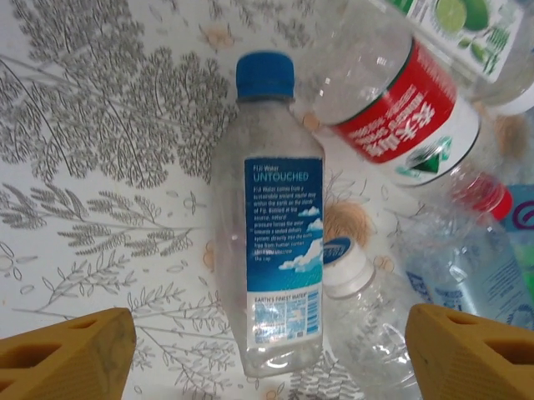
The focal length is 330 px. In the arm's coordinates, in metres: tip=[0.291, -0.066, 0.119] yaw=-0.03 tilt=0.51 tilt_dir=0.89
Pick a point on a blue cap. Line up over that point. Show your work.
Blue cap: pixel (265, 77)
Spot straight below the gripper: (224, 267)
Gap right in the picture ≈ 0.023 m
Gap up in the picture ≈ 0.093 m
Picture right, in the arm's axes = (cos(yaw), sin(yaw)) = (cos(-0.03), sin(-0.03)) = (1.000, -0.030)
Picture up, in the arm's axes = (-sin(yaw), cos(yaw)) = (0.030, 1.000)
Move = gap right · picture right + gap up · picture up = 0.023 · (1.000, -0.030) + 0.093 · (0.030, 1.000) = (0.026, 0.092) m
Target = tip + move = (0.291, -0.066) + (0.026, 0.092) = (0.317, 0.026) m
Distance to move = √(0.026² + 0.092²) = 0.096 m
Lined up to begin with (within 0.02 m)? 0.096 ≥ 0.02, so no
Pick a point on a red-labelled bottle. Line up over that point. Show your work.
Red-labelled bottle: pixel (392, 100)
Spot straight below the gripper: (224, 267)
Gap right in the picture ≈ 0.075 m
Gap up in the picture ≈ 0.078 m
Picture right, in the arm's axes = (cos(yaw), sin(yaw)) = (cos(-0.03), sin(-0.03)) = (1.000, -0.030)
Picture up, in the arm's axes = (-sin(yaw), cos(yaw)) = (0.030, 1.000)
Move = gap right · picture right + gap up · picture up = 0.075 · (1.000, -0.030) + 0.078 · (0.030, 1.000) = (0.077, 0.076) m
Target = tip + move = (0.291, -0.066) + (0.077, 0.076) = (0.368, 0.010) m
Distance to move = √(0.077² + 0.076²) = 0.108 m
Lined up to begin with (within 0.02 m)? 0.108 ≥ 0.02, so no
